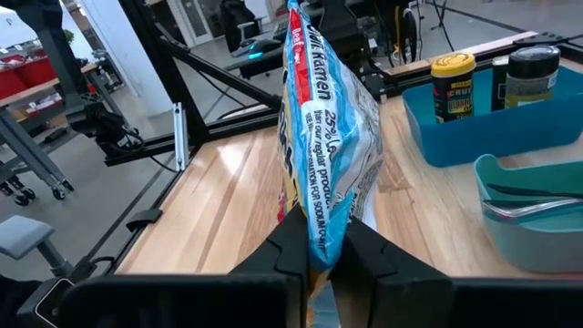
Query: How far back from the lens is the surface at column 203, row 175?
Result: 0.559 m
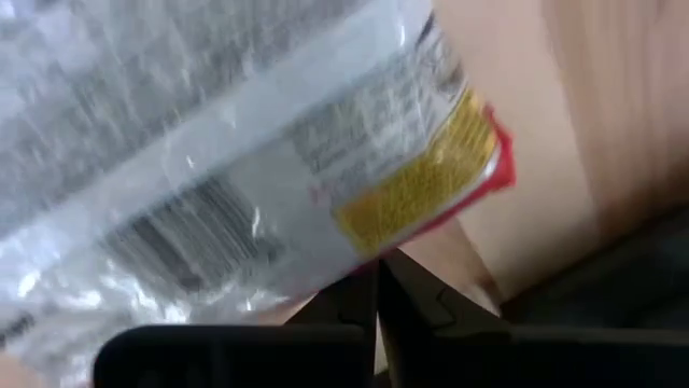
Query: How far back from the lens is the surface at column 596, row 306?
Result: 0.125 m
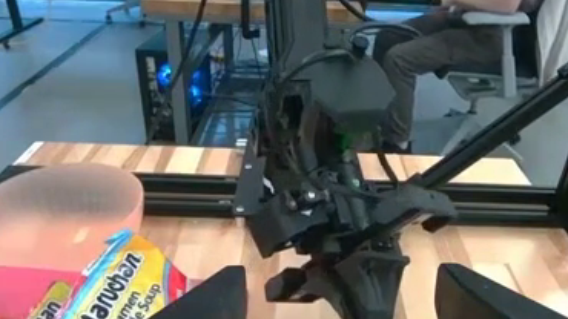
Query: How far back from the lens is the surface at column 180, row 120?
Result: 2.064 m
